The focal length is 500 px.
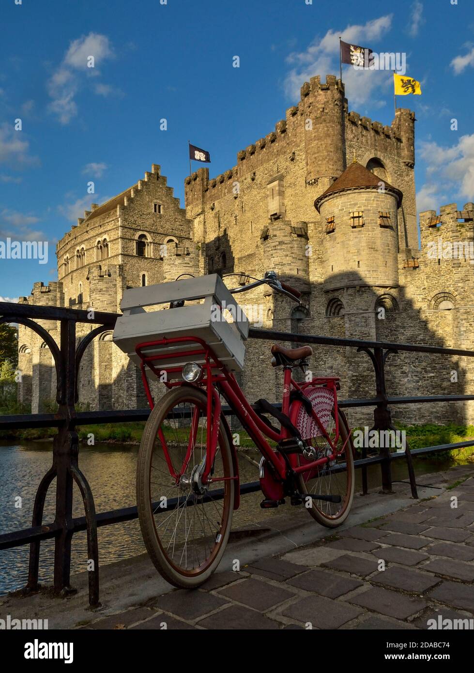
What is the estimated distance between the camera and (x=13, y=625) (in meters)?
1.91

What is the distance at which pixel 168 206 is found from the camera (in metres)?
44.3

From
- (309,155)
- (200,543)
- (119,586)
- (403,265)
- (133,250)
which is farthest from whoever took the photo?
(133,250)

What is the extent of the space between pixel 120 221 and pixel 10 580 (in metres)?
38.7

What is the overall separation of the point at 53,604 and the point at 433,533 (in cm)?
224

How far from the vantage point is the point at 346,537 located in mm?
3094

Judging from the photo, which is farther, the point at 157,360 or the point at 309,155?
the point at 309,155

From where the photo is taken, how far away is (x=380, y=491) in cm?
443

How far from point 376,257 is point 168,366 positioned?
2288 centimetres

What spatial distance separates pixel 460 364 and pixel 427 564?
20965 millimetres

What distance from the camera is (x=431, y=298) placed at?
23047 mm

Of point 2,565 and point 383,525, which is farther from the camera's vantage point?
point 2,565

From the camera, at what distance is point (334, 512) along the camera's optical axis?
3609mm

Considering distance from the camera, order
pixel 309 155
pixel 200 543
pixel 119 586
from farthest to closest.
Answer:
pixel 309 155 → pixel 200 543 → pixel 119 586

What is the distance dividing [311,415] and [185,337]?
4.55 ft

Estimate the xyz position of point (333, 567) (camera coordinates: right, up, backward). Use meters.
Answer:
(0.49, -1.18, -2.53)

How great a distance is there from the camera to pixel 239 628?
1874 mm

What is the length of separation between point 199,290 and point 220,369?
42cm

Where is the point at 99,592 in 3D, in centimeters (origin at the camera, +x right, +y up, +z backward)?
(-62, -116, -225)

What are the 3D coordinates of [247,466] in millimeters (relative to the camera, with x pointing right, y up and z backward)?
(390, -4783, -18203)

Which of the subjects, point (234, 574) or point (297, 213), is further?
point (297, 213)

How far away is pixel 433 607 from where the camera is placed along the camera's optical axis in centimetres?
208
